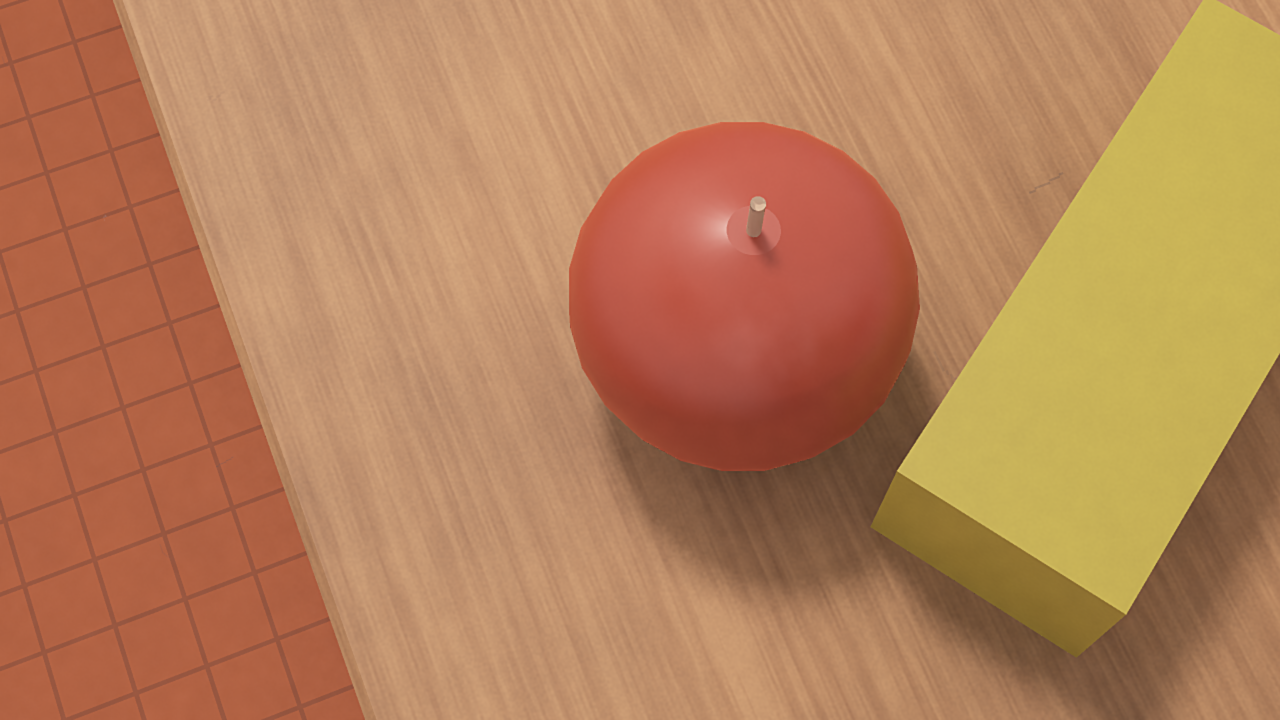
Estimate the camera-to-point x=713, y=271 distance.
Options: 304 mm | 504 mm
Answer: 304 mm
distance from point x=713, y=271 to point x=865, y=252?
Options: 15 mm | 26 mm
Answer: 26 mm
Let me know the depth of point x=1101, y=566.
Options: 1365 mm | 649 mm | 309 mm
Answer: 309 mm
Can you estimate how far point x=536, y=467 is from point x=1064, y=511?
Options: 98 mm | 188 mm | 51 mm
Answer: 98 mm
